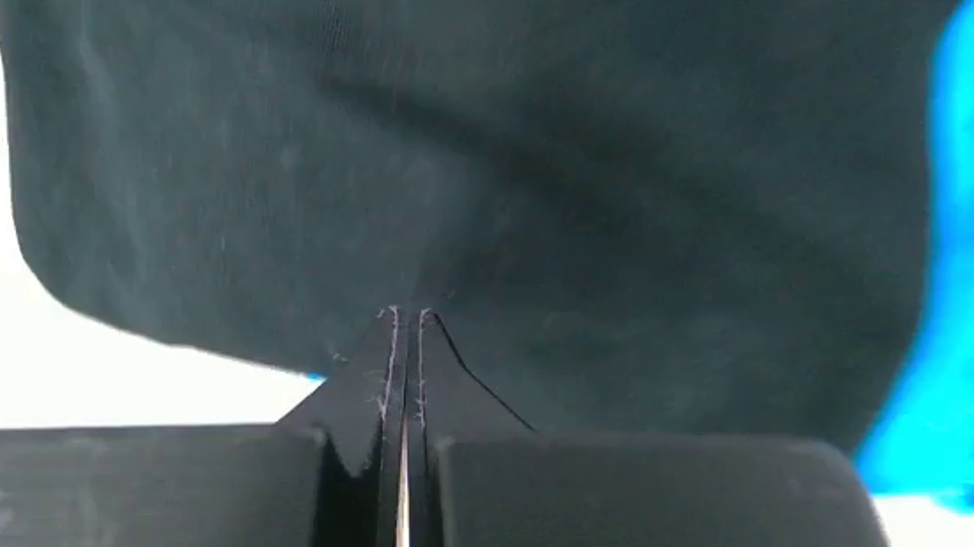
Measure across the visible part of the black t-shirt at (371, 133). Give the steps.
Physical span ~ 24.6 cm
Endpoints: (9, 133), (925, 133)
Span in the image = 925 - 9 = 916 px
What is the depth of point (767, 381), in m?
0.161
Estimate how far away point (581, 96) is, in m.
0.155
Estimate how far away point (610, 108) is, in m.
0.154
